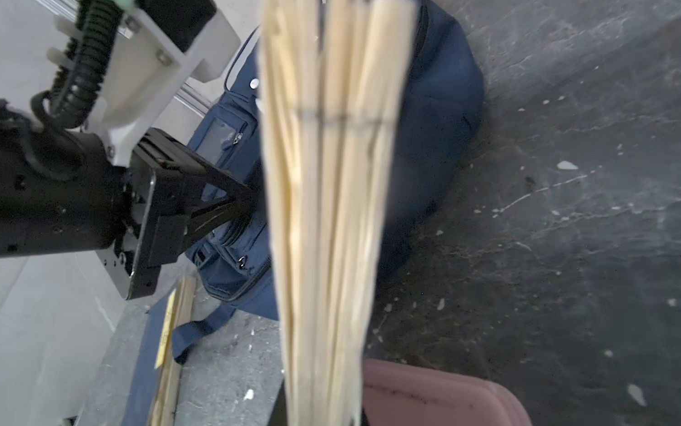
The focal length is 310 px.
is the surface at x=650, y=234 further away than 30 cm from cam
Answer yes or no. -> no
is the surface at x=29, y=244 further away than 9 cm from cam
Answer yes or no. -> yes
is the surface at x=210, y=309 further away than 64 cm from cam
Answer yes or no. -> no
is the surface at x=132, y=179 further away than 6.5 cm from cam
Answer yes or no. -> yes
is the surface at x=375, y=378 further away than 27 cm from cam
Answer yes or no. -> no
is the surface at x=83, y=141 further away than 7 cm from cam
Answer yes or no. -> yes
